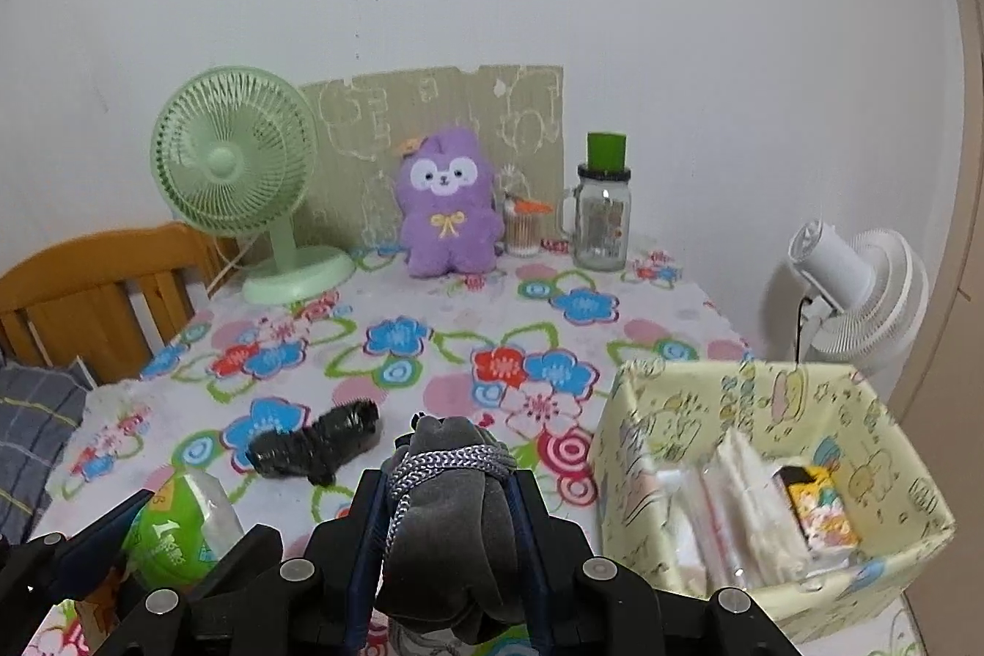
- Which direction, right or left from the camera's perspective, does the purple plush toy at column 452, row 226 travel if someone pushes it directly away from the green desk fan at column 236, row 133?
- right
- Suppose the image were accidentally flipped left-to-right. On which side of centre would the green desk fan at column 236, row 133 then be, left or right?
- right
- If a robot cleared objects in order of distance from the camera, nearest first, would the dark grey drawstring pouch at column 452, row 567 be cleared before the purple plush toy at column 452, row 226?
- yes
